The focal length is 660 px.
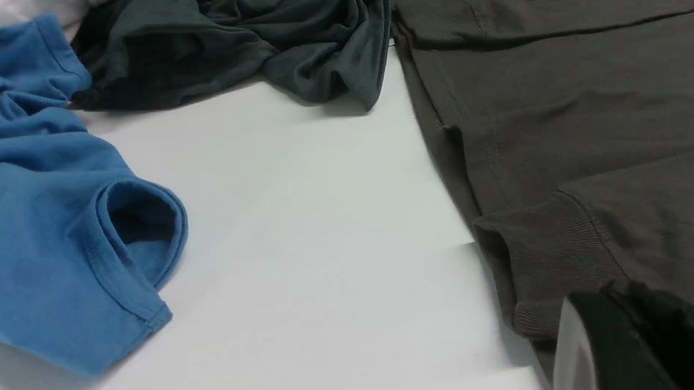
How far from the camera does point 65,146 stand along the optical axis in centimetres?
40.6

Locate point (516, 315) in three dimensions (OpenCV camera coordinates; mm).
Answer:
(73, 52, 288)

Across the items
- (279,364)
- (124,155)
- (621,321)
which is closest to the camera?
(621,321)

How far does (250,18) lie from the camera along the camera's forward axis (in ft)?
1.68

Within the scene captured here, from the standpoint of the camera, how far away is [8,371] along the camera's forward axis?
0.32m

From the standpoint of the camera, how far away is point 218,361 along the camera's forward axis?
30.4 centimetres

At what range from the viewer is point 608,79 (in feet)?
1.44

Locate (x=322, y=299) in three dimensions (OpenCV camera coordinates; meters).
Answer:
(-0.012, 0.051, 0.324)

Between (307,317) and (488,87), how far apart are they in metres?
0.22

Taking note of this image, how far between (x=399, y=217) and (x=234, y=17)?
0.24 metres

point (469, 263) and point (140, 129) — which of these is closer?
point (469, 263)

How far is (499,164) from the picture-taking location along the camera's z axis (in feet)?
1.25

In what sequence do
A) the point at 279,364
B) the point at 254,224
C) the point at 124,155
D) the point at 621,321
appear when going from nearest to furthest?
the point at 621,321, the point at 279,364, the point at 254,224, the point at 124,155

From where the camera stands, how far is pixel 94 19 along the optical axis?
527 millimetres

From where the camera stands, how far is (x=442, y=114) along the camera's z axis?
1.421ft

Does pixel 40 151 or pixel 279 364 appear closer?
pixel 279 364

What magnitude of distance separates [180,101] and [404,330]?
280mm

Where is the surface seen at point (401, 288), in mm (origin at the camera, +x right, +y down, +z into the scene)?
(26, 45, 322)

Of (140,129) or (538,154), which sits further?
(140,129)

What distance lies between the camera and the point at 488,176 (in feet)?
1.22

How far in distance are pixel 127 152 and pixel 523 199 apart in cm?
26.6

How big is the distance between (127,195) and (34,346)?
9.1cm
